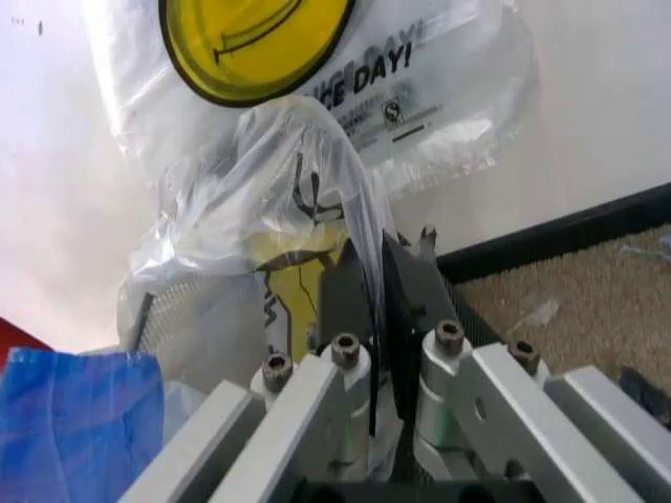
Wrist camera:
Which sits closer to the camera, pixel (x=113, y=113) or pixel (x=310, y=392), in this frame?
pixel (x=310, y=392)
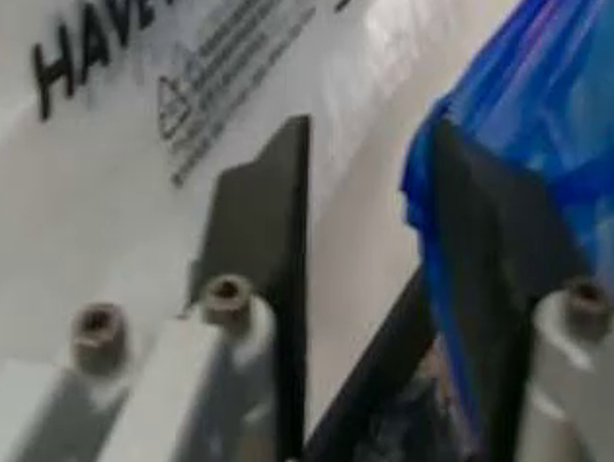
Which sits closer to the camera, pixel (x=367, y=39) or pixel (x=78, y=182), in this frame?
pixel (x=78, y=182)
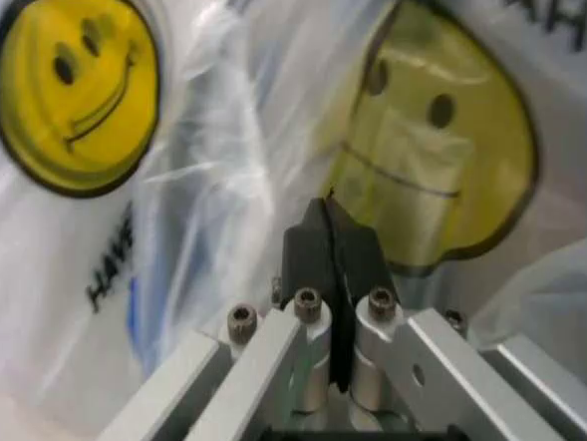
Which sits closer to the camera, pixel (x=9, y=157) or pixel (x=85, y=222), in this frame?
pixel (x=9, y=157)
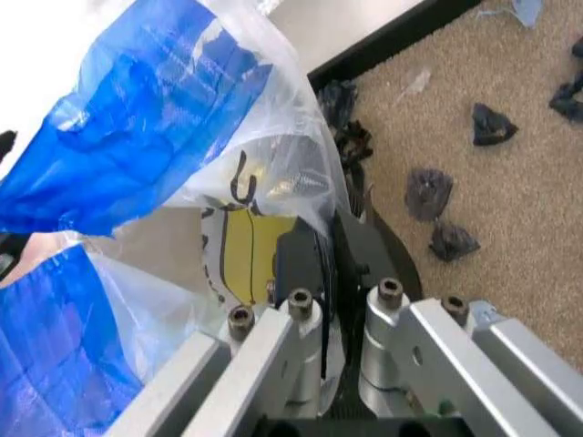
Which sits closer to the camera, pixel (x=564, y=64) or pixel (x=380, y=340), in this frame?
pixel (x=380, y=340)
